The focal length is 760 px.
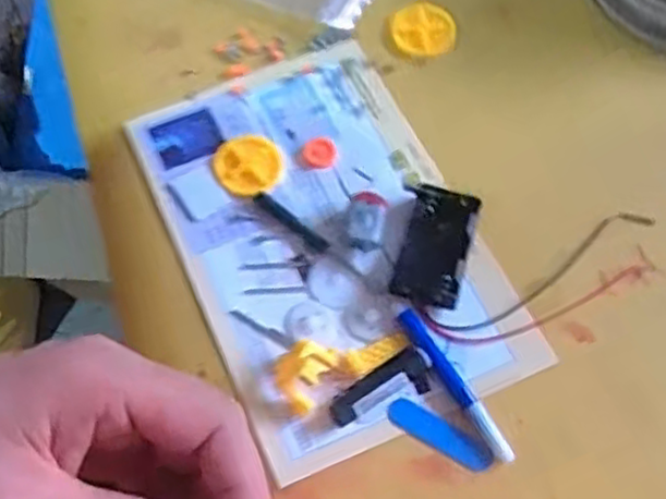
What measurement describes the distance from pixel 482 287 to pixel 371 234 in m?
0.06

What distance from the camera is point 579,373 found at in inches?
14.18

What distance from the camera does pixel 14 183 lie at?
83.3cm

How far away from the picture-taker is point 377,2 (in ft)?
1.45

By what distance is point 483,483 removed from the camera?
13.26 inches

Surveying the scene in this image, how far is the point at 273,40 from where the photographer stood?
1.421 feet

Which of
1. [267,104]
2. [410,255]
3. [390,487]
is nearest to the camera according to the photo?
[390,487]

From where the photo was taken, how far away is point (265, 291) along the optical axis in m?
0.37

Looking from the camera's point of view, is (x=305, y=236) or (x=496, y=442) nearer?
(x=496, y=442)

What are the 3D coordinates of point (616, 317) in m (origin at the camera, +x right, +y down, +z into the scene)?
(0.130, 0.031, 0.372)

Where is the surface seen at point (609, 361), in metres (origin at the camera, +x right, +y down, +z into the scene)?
(0.124, 0.051, 0.363)

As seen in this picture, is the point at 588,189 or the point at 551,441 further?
the point at 588,189

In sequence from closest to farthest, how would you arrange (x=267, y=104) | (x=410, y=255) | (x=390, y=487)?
1. (x=390, y=487)
2. (x=410, y=255)
3. (x=267, y=104)

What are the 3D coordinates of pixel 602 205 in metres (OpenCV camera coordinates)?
(0.132, -0.022, 0.395)

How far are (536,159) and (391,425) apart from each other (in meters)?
0.16

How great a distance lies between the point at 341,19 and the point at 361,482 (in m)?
0.25

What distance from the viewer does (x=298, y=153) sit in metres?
0.40

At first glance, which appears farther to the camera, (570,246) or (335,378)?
(570,246)

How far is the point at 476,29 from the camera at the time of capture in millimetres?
442

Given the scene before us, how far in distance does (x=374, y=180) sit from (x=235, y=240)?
0.255 ft

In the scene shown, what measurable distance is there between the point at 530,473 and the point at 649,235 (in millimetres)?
133

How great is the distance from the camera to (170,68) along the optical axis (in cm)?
41.9

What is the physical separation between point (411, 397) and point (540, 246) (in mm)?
100
